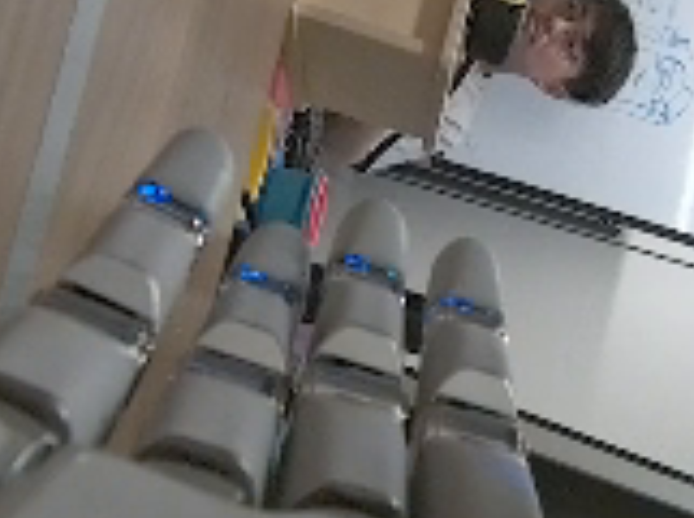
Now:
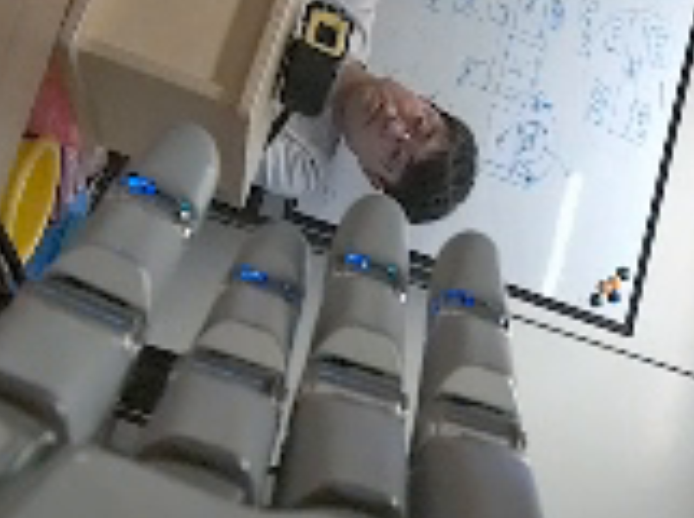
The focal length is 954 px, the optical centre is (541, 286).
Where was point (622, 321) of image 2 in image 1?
out of view
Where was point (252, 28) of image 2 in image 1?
out of view
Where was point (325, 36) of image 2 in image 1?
out of view
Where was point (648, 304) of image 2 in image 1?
out of view
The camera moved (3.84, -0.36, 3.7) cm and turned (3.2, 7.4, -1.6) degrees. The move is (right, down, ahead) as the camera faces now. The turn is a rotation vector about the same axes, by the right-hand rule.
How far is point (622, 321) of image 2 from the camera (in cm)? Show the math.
In image 1: out of view, so can't triangulate
Estimated depth ≈ 210.7 cm
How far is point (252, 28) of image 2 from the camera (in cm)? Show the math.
In image 1: out of view, so can't triangulate
Estimated depth ≈ 56.6 cm
